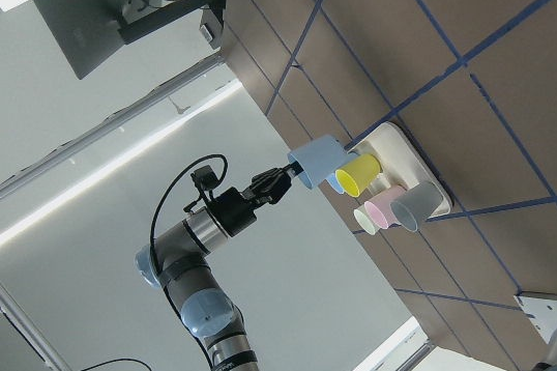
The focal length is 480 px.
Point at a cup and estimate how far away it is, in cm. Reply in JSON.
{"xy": [412, 207], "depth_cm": 91.6}
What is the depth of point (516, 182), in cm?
74.5
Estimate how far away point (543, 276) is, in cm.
84.7
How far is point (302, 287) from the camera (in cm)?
274.6
